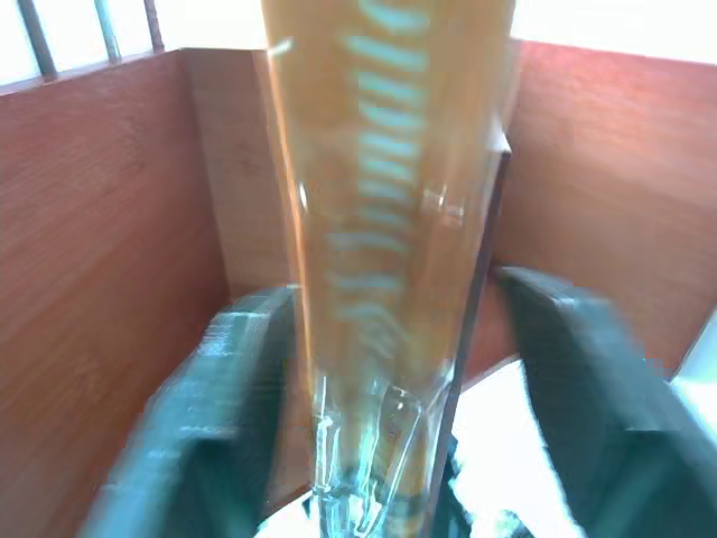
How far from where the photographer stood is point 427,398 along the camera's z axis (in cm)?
9.6

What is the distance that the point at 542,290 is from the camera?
82mm

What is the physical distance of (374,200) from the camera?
69 mm

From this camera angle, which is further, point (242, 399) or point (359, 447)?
point (359, 447)

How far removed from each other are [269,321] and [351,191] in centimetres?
2.8

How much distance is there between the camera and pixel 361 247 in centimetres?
7.4

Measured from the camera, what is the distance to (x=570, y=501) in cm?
7.2

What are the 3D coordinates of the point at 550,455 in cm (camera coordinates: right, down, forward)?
(3.4, 3.3, 7.8)

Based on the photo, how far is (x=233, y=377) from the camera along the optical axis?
2.57 inches

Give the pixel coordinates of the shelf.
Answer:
[101,258]

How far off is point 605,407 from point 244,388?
0.170 feet

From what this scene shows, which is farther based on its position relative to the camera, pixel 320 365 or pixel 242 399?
pixel 320 365

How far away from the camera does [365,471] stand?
0.359ft

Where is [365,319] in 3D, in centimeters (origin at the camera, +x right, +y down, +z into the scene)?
(0.1, 0.9, 8.2)

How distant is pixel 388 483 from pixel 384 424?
2.2cm

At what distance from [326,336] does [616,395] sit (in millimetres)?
49

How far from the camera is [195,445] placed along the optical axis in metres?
0.058
